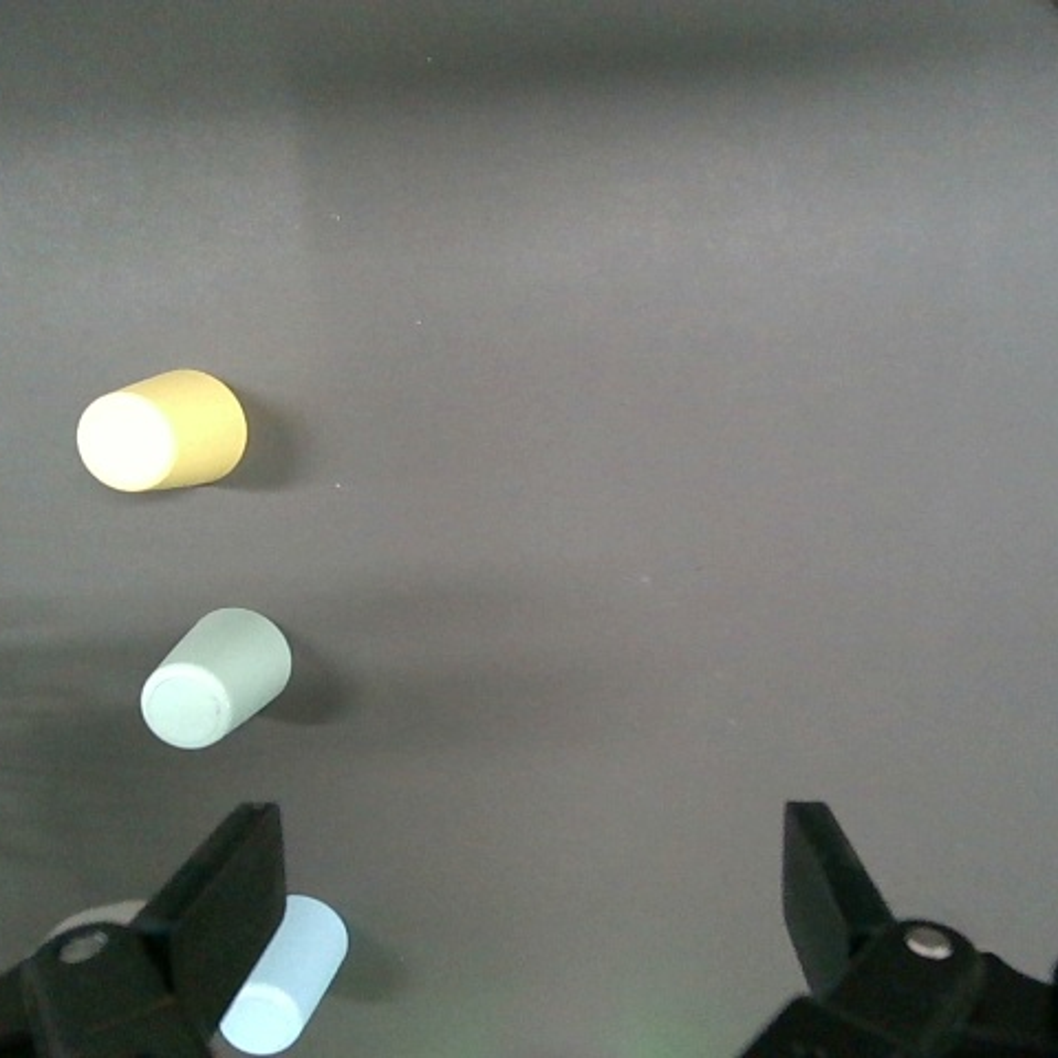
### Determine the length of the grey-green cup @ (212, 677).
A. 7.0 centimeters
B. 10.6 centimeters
B. 10.6 centimeters

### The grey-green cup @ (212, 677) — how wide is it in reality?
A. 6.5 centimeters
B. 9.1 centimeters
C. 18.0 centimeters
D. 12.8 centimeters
A. 6.5 centimeters

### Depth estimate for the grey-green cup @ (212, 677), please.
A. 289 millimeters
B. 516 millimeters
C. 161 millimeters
B. 516 millimeters

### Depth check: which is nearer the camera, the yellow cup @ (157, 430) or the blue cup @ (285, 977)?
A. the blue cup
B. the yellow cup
B. the yellow cup

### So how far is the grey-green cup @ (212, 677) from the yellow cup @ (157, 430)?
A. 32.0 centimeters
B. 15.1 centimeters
B. 15.1 centimeters

